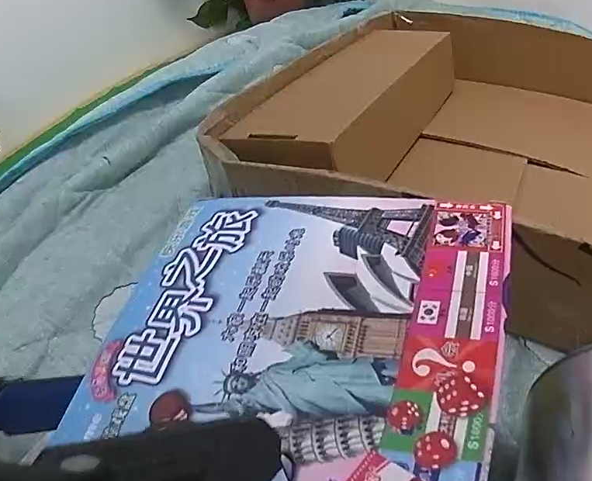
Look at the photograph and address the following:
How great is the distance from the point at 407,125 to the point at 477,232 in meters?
0.230

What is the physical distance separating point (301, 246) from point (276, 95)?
0.667 feet

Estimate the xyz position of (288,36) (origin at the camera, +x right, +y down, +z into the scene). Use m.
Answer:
(-0.010, -0.289, 0.627)

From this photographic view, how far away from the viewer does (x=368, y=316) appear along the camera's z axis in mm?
130

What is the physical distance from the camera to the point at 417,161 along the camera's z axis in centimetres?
35.2

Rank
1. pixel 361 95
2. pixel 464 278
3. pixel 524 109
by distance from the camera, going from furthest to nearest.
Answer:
1. pixel 524 109
2. pixel 361 95
3. pixel 464 278

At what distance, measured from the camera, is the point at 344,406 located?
10.9 centimetres

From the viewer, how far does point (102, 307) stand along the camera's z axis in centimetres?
28.2

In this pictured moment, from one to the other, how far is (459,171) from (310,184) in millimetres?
159

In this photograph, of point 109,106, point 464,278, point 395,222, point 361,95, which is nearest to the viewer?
point 464,278

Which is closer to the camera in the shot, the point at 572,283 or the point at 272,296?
the point at 272,296

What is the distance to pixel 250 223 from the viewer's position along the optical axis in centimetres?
17.2

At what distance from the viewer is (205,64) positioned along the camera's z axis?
586 millimetres

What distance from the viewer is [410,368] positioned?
0.376 feet

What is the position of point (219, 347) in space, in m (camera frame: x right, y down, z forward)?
(-0.022, 0.030, 0.133)

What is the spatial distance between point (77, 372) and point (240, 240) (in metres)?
0.147

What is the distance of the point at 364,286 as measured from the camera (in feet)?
0.454

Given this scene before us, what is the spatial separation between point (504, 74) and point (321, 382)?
462 millimetres

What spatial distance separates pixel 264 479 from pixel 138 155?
0.405 m

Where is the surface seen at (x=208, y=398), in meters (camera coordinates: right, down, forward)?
(-0.024, 0.041, 0.120)

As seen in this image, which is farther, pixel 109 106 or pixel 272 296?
pixel 109 106

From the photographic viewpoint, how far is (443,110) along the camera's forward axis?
1.383 ft

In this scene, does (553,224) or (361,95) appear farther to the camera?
(361,95)
